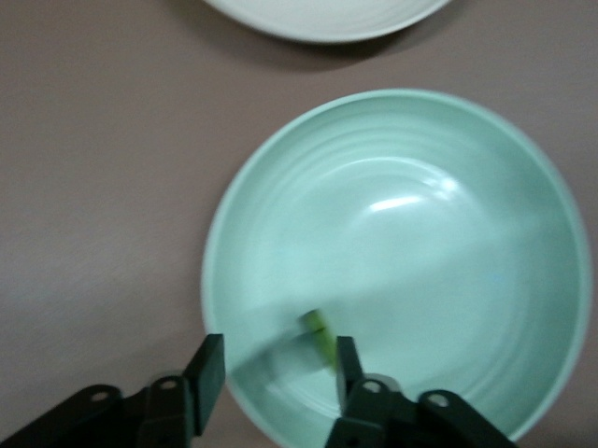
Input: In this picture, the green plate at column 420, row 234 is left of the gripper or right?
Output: Right.
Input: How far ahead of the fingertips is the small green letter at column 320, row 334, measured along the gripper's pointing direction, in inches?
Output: 1.3 in.
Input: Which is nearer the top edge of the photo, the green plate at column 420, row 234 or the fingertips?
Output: The green plate at column 420, row 234.
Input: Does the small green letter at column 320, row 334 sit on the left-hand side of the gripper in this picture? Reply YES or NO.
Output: NO.
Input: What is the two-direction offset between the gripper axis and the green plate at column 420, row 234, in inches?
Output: Right: 3.1 in / up: 2.1 in.
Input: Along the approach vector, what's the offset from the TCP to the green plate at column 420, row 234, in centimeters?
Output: 4.9 cm.
